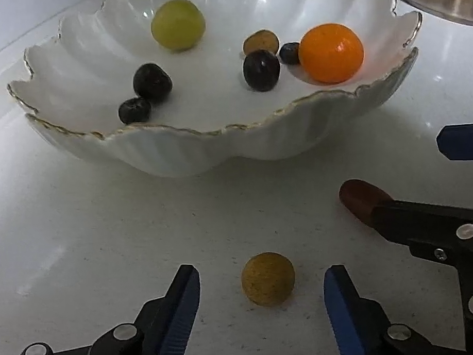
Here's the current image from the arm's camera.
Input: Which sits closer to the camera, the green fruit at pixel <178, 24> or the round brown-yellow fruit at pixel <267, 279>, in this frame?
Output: the round brown-yellow fruit
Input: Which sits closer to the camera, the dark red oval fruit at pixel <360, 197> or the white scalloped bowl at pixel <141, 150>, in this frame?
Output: the white scalloped bowl
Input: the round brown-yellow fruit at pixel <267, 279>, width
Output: ~2.2 centimetres
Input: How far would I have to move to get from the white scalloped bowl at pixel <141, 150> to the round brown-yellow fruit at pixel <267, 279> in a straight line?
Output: ~6.9 centimetres
